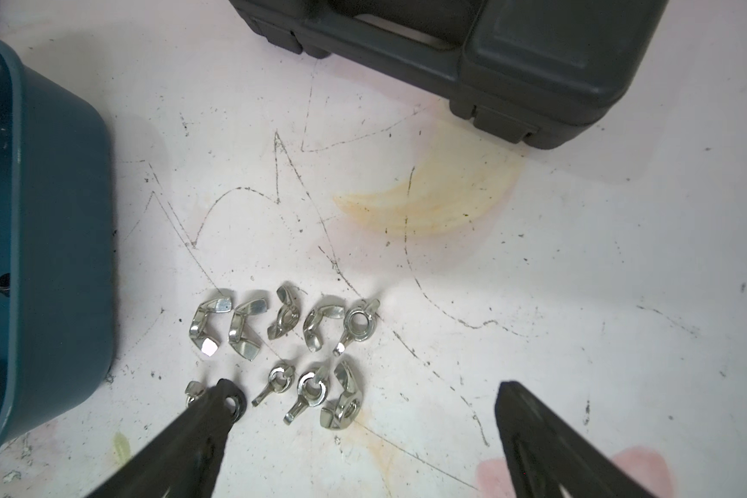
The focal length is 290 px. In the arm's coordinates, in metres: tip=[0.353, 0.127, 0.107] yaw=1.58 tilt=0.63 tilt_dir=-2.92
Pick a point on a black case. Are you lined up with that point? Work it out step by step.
Black case: at (529, 53)
Going straight down, the gripper lands at: (383, 343)
Offset right in the image ≈ 0.068 m
Offset up in the image ≈ 0.127 m
Image right, in the arm's axes = (cos(yaw), sin(yaw)) = (cos(1.58), sin(1.58)) = (-0.009, 1.000)
Image up, in the arm's axes = (-sin(yaw), cos(yaw)) = (-1.000, -0.009)
Move = offset right * image right + offset up * image up = 0.068 * (-0.009, 1.000) + 0.127 * (-1.000, -0.009) = (-0.128, 0.067) m
New position = tip + move = (0.353, 0.127) + (-0.128, 0.067) = (0.225, 0.194) m
Distance to move = sqrt((-0.128)^2 + 0.067^2) = 0.144 m
Lined up (within 0.02 m)? 0.144 >= 0.02, so no
